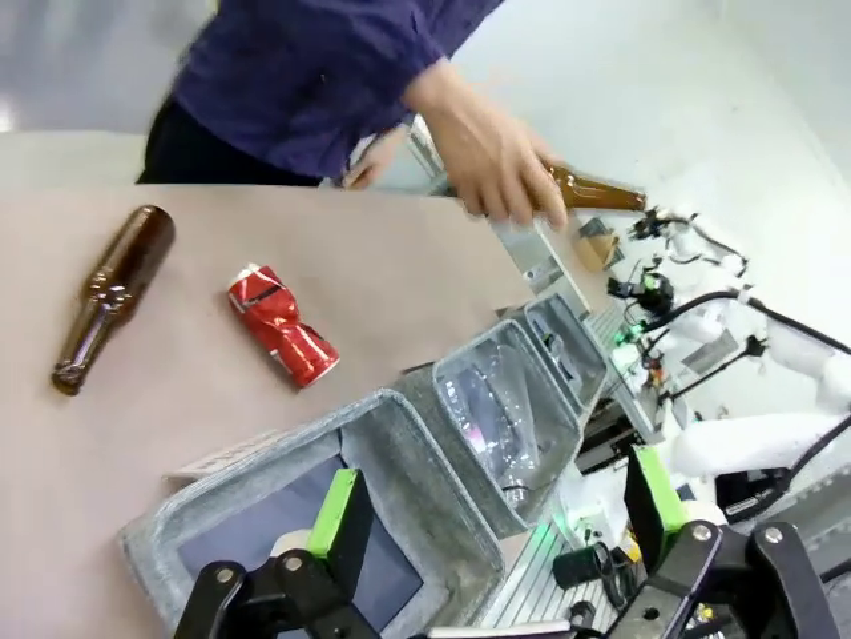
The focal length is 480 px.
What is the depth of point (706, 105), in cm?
299.0
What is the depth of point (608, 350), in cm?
216.6
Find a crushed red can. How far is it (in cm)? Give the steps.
Pixel: (263, 302)
Edges: (240, 272), (319, 376)
Span in pixels = sqrt((319 - 240)^2 + (376 - 272)^2) = 131 px
Real span ≈ 13.0 cm
Depth = focal length * real span / span in pixels = 480 * 13.0 / 131 = 47.6 cm
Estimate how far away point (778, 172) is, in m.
2.80
